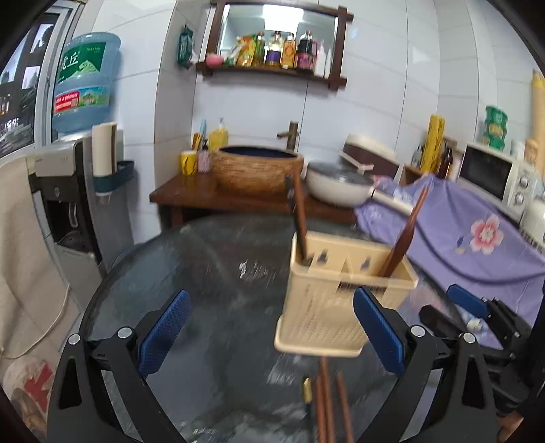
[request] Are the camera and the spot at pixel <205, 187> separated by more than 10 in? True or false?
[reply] True.
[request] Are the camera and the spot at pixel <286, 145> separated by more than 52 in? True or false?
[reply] False.
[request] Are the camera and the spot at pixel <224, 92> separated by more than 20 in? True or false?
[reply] True.
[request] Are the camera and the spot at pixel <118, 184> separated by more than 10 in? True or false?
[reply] True.
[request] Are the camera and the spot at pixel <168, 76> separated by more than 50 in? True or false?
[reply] False.
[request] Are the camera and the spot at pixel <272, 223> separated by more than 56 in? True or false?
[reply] False.
